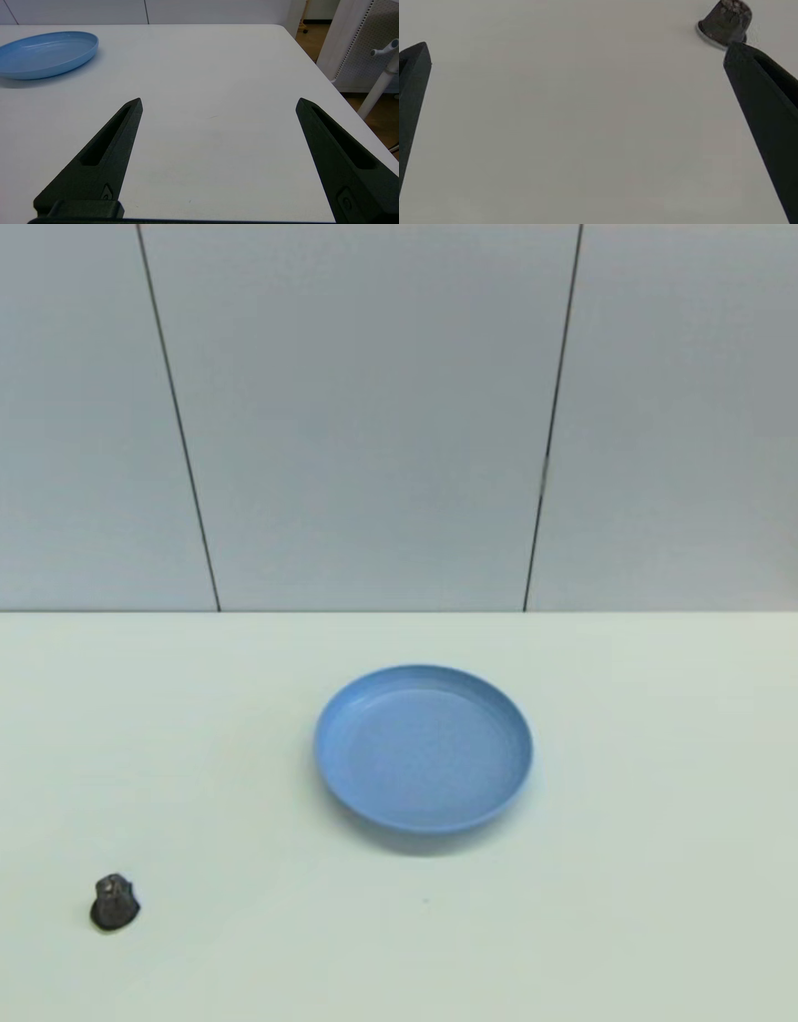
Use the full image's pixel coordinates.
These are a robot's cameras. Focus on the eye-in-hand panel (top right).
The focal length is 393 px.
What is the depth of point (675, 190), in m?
0.19
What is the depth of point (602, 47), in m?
0.26
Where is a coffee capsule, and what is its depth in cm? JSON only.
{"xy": [727, 22], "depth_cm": 26.6}
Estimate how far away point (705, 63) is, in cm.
26.1
